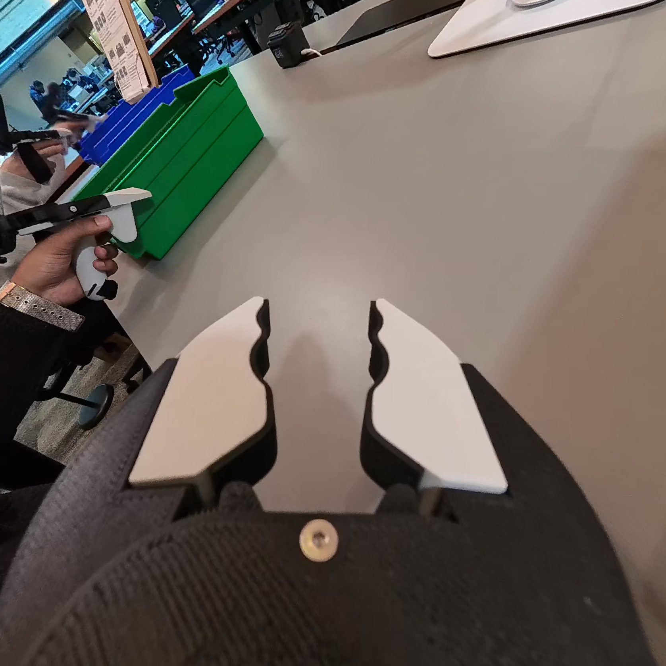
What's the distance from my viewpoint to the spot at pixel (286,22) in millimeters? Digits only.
602
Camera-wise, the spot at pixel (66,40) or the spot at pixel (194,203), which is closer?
spot at pixel (194,203)
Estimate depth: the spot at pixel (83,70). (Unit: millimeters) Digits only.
4381
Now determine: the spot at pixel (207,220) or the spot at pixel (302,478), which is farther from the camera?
spot at pixel (207,220)
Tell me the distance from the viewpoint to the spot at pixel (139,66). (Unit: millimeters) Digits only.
913
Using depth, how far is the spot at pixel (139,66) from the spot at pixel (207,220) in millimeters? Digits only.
893
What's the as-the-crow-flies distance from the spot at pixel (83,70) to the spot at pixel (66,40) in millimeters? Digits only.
467
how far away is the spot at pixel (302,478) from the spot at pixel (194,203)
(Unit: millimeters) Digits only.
432
